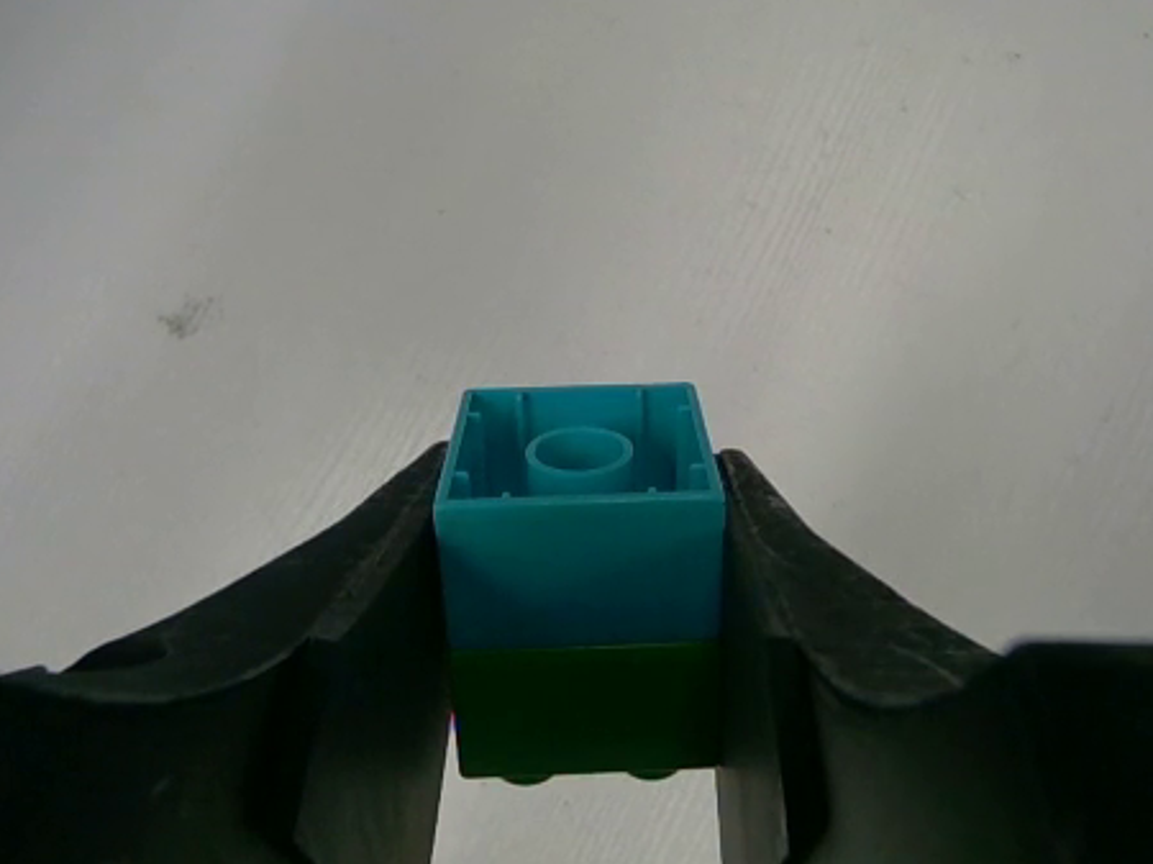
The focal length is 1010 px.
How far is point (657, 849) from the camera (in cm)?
30.8
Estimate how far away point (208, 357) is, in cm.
34.9
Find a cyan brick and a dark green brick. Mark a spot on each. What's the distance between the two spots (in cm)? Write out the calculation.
Cyan brick: pixel (582, 534), depth ≈ 10.9 cm
Dark green brick: pixel (582, 706), depth ≈ 11.6 cm
Offset across the image ≈ 2.1 cm
Depth offset = 11.6 - 10.9 = 0.7 cm
Straight-line distance = √(offset across the image² + depth offset²) = √(2.1² + 0.7²) = 2.2 cm
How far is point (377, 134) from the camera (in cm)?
35.8
